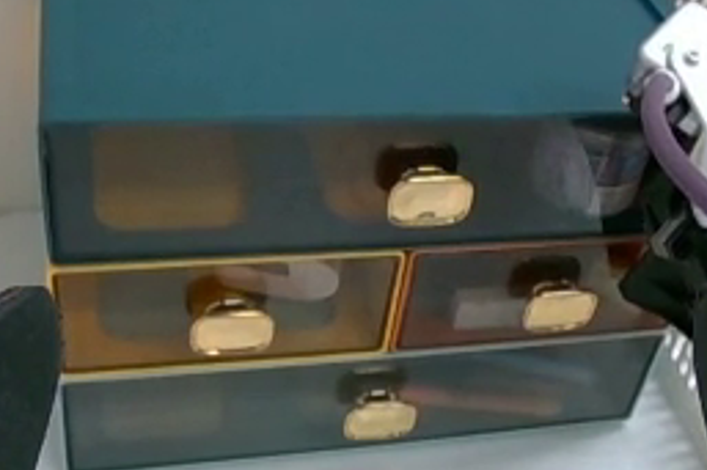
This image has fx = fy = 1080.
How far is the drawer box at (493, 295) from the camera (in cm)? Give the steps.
Physical size ≈ 11.5 cm
Edge pixels: (405, 301), (617, 288)
Size in pixels = √((617 - 405)² + (301 - 288)²) = 212 px
Distance from the camera = focal length · physical size / size in pixels = 1080 · 11.5 / 212 = 58.6 cm
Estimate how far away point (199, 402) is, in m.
0.547
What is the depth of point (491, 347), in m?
0.573
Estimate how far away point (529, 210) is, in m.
0.520
